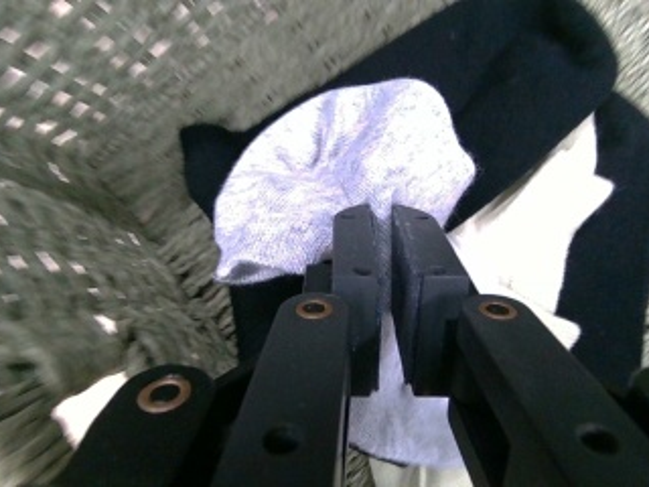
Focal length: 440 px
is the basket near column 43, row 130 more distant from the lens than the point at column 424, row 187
yes
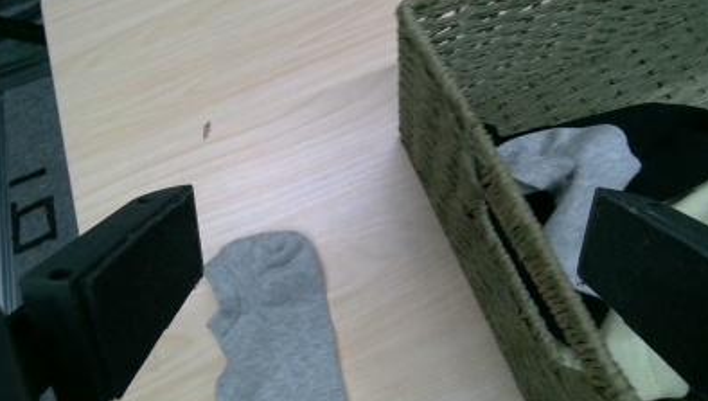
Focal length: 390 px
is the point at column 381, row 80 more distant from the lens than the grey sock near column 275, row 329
yes
